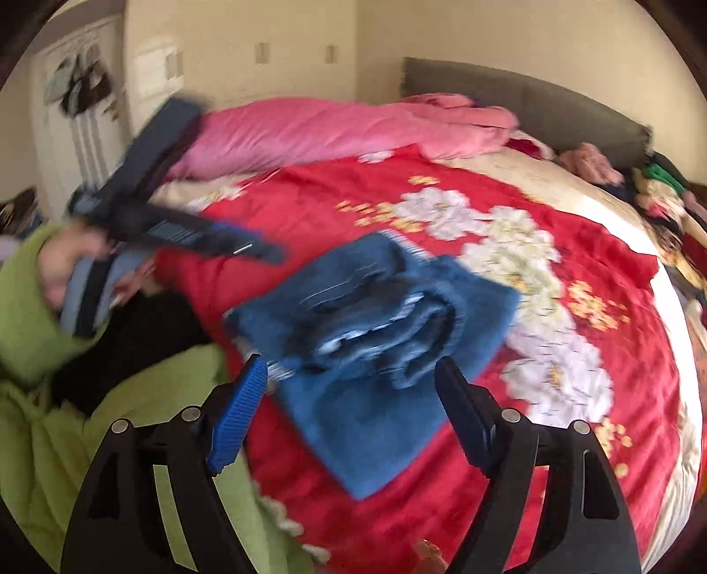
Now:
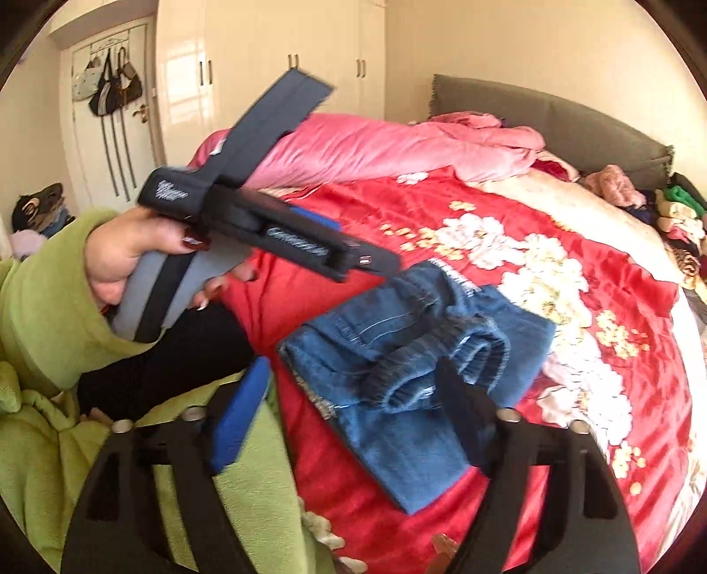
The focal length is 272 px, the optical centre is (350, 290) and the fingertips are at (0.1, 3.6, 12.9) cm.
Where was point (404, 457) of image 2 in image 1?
[348, 434]
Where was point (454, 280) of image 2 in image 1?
[405, 250]
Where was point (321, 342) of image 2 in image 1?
[267, 315]
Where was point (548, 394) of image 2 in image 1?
[514, 367]
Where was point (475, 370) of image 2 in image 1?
[426, 337]
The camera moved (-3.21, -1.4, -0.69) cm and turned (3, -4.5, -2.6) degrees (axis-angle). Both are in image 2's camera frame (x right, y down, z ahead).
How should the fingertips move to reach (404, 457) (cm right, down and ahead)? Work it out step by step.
Same point in image 1: (348, 434)
Lens distortion: too large to triangulate
Estimated depth ≈ 17.2 cm
Right of the camera ≈ 4.0 cm
Down from the camera ≈ 12.4 cm
Offset = (right, down, depth) - fingertips = (4.0, 12.4, 17.2) - (0.1, 3.6, 12.9) = (3.9, 8.8, 4.3) cm
Is that point where the fingertips would close? no
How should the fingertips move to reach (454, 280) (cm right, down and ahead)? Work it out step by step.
Same point in image 1: (405, 250)
Lens distortion: too large to triangulate
Estimated depth ≈ 26.6 cm
Right of the camera ≈ 10.6 cm
Down from the camera ≈ -1.0 cm
Offset = (right, down, depth) - fingertips = (10.6, -1.0, 26.6) - (0.1, 3.6, 12.9) = (10.5, -4.6, 13.7) cm
Is that point where the fingertips would close? no
